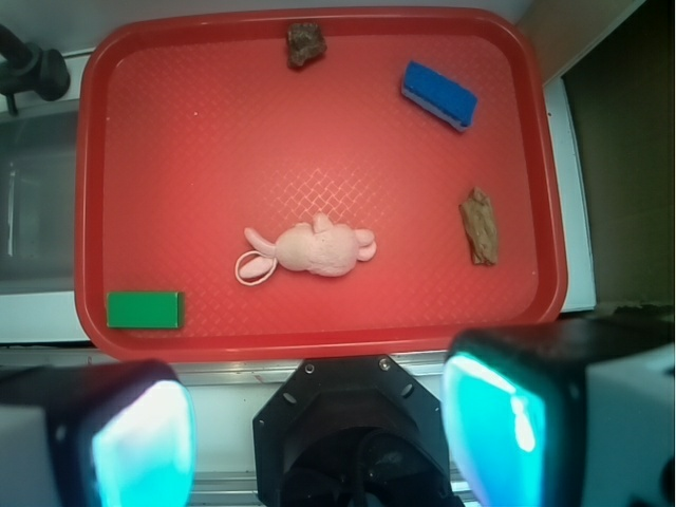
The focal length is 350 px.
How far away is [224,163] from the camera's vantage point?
1.010 ft

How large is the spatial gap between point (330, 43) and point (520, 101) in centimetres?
18.7

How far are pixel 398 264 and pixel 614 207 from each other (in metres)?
0.20

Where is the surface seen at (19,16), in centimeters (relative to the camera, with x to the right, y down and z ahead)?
(-27.3, -21.9, 26.8)

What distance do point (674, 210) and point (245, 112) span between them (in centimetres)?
35.6

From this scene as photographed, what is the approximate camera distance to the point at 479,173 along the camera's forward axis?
31.2cm

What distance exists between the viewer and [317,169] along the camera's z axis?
30.9cm

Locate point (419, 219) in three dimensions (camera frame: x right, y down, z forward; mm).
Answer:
(88, -35, 308)

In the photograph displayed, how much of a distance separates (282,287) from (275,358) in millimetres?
59

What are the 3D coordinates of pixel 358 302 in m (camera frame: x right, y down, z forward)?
(0.032, 0.038, 0.301)

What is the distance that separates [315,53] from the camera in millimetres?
304

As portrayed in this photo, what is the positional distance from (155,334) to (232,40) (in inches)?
10.85

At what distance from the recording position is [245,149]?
0.31 meters

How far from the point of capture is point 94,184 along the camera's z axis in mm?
296

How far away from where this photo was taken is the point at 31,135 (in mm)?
310

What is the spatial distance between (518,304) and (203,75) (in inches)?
13.92

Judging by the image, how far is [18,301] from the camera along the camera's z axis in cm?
29.7

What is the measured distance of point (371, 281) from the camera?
303 mm
